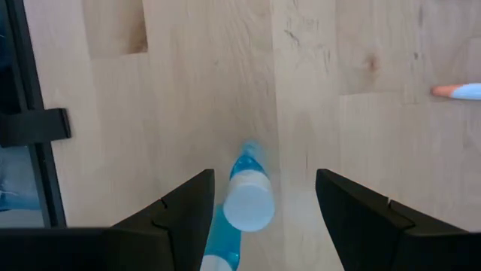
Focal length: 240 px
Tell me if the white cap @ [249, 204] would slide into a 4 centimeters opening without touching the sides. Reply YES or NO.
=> YES
